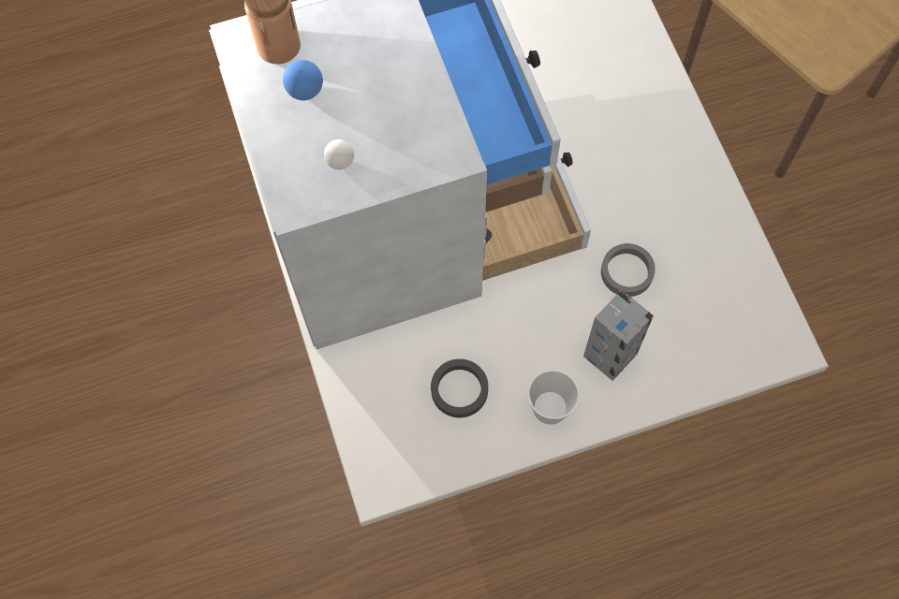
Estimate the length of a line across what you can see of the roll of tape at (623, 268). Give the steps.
True size ≈ 9.8 cm
Edges: (601, 266), (653, 273)
Size in the image = sqrt((653 - 601)^2 + (273 - 266)^2) = 52 px
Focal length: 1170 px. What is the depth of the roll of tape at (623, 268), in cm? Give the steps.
Depth = focal length * true size / size in the image = 1170 * 9.8 / 52 = 220.5 cm
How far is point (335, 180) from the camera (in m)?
1.676
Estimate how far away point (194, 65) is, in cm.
336.9
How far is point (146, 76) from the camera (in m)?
3.356
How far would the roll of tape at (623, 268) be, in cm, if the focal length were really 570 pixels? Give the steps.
Depth = focal length * true size / size in the image = 570 * 9.8 / 52 = 107.4 cm
